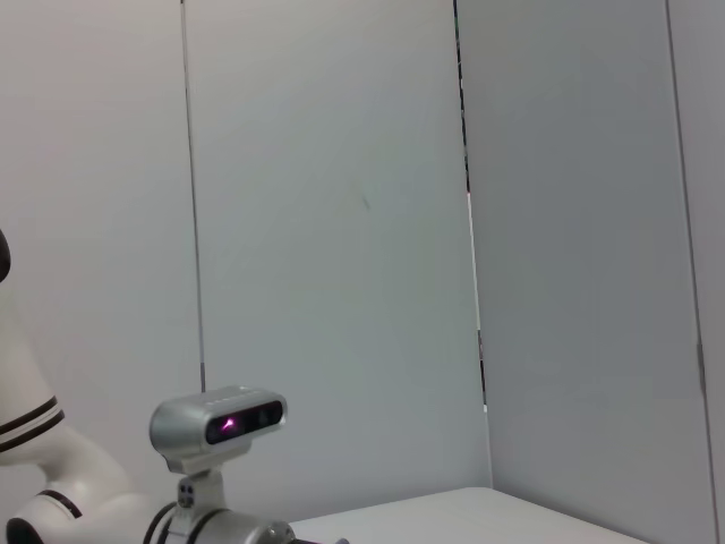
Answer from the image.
farthest of the spot at (391, 422) and the spot at (28, 24) = spot at (391, 422)
the spot at (569, 427) distance from viewpoint (cm) = 85
distant one of the spot at (402, 65), the spot at (590, 162) = spot at (402, 65)
the spot at (414, 502) range from camera (cm) = 96
